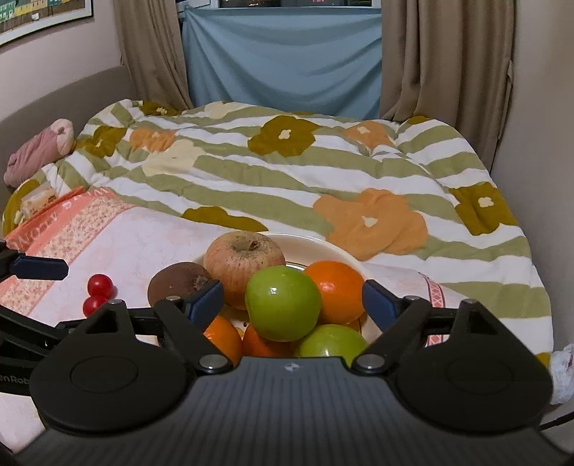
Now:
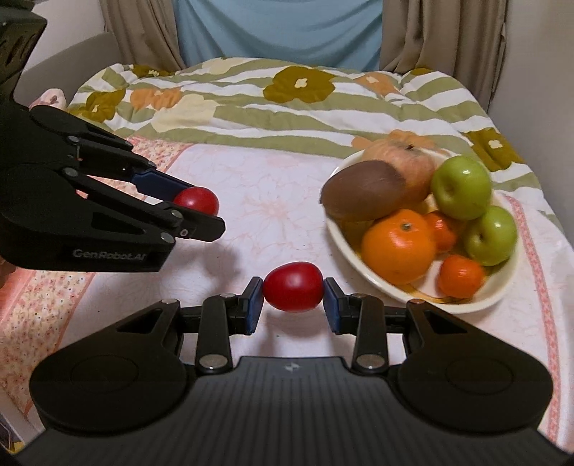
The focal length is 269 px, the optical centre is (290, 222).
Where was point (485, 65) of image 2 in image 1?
[491, 109]
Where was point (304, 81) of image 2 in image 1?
[288, 132]
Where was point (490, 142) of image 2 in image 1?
[480, 200]
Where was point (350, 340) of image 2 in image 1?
hidden
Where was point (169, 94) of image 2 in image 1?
[164, 137]
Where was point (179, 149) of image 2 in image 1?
[118, 211]
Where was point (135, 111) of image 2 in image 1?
[132, 150]
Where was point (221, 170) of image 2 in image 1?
[132, 239]
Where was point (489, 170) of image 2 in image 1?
[471, 234]
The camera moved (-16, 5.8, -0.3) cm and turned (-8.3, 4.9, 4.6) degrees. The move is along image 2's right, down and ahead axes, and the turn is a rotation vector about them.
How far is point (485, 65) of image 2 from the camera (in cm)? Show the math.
In image 1: (491, 109)
Lens distortion: too large to triangulate
Depth ≈ 86.0 cm
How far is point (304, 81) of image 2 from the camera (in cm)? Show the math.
In image 1: (288, 132)
Lens distortion: too large to triangulate
Depth ≈ 83.4 cm
